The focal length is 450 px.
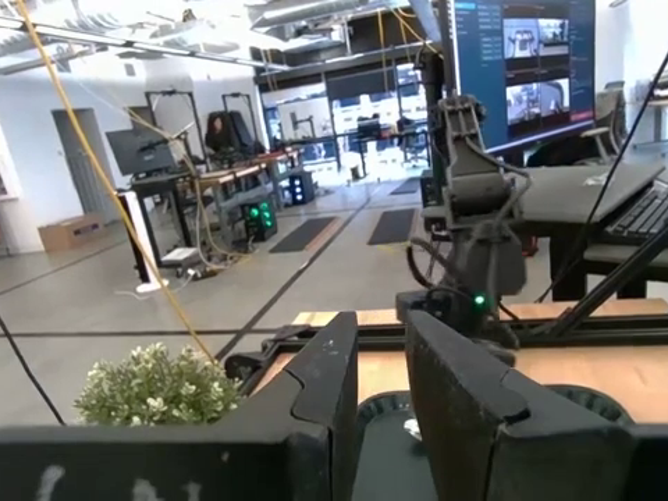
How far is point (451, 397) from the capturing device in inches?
2.88

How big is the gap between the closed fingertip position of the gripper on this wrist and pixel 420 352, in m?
0.019

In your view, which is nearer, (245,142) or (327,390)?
(327,390)

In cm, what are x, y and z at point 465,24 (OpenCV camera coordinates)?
(30.7, -52.8, 104.0)

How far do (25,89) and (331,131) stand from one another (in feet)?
13.986

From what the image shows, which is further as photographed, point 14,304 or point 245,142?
point 245,142

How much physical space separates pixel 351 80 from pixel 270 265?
309.5 centimetres

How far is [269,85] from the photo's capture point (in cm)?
638.5

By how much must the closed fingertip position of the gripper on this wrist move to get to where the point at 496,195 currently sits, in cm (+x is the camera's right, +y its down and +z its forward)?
(17.9, -8.6, 42.0)

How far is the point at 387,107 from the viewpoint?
248.72 inches

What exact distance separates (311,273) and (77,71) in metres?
4.494

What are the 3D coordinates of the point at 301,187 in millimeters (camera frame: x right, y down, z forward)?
(-467, -911, 6529)

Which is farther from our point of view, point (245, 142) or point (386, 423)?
point (245, 142)

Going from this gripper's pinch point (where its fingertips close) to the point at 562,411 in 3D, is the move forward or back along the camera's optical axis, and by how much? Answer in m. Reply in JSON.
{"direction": "back", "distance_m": 0.050}

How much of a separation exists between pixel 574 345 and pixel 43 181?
24.385ft

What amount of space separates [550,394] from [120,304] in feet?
15.117

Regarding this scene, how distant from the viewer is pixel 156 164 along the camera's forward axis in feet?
17.096

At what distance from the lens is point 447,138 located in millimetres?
627

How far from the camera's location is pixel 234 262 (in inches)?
195.23

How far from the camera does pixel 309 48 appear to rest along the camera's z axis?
6294 mm

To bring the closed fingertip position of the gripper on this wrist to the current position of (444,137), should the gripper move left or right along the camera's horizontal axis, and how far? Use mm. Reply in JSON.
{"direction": "right", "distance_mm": 146}

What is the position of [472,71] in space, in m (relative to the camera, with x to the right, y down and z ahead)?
(0.333, -0.430, 1.073)

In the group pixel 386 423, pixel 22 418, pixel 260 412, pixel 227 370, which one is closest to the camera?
pixel 260 412

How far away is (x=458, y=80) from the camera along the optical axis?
104.3cm

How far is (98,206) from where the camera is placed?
7003 millimetres

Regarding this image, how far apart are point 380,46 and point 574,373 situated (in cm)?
622.6

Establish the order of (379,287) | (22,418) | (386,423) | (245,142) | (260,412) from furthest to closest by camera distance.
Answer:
(245,142) → (379,287) → (22,418) → (386,423) → (260,412)
